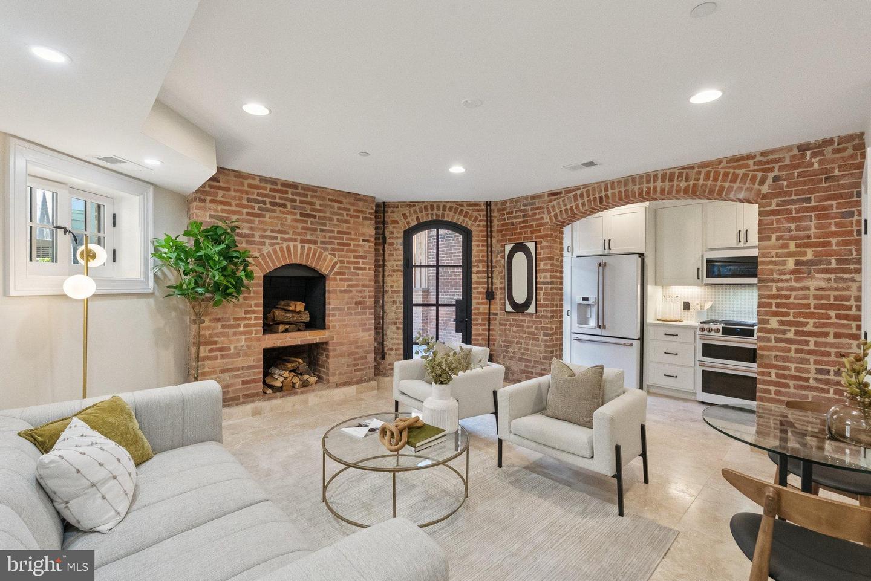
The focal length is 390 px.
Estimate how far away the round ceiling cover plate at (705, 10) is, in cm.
152.9
